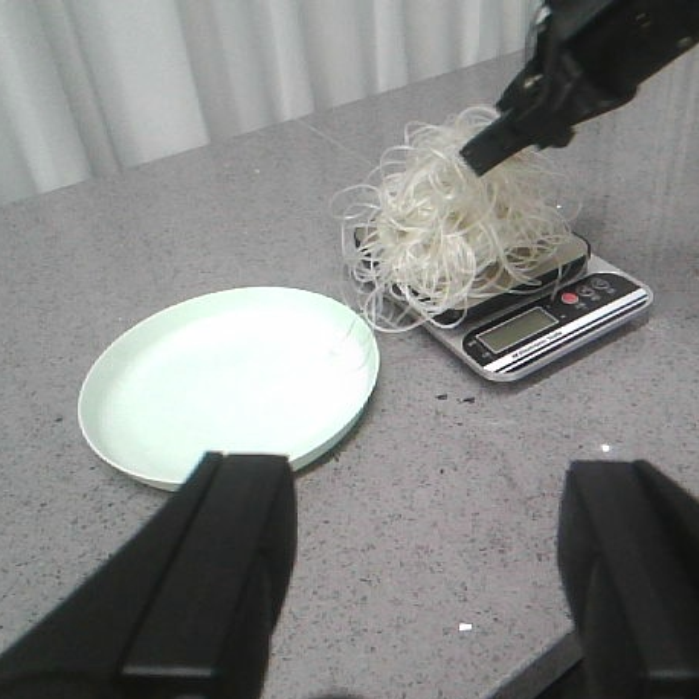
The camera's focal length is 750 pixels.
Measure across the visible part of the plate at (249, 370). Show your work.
True size ≈ 18.0 cm
Edges: (77, 409), (377, 361)
Apparent size = √((377 − 77)² + (409 − 361)²) = 304 px
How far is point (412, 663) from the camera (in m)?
0.336
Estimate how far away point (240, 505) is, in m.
0.098
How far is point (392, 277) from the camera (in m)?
0.502
